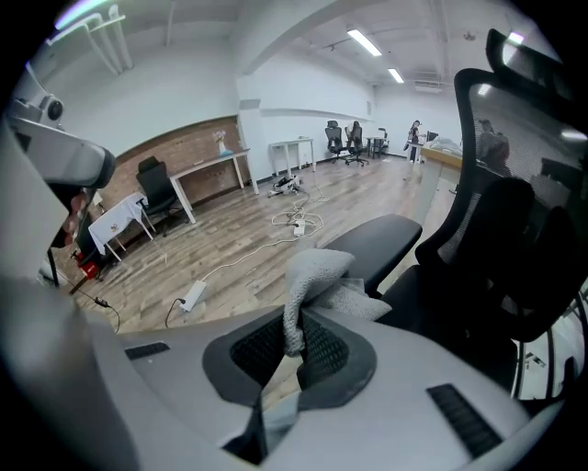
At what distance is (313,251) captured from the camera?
0.131m

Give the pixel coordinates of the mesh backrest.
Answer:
(514, 211)

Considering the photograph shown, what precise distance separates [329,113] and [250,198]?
3.407 metres

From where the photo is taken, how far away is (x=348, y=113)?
11.008 ft

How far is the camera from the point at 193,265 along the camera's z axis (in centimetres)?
109.5

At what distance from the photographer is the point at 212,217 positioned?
180.9 cm

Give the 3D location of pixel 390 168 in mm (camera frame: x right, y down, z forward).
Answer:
(2389, -1718, 2884)

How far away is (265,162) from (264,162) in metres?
0.051

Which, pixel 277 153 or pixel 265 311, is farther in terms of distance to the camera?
pixel 277 153

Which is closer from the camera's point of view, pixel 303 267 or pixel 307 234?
pixel 303 267

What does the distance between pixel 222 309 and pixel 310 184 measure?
220.8 cm

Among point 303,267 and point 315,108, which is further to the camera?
point 315,108

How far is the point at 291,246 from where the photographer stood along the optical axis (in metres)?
1.141

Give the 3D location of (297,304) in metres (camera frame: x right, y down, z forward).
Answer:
(0.002, 0.050, 0.097)

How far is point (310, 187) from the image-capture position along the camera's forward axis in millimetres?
2215

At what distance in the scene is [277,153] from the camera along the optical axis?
278.4 cm

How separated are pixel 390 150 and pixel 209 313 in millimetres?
6640

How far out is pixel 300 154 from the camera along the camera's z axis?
3.208 meters
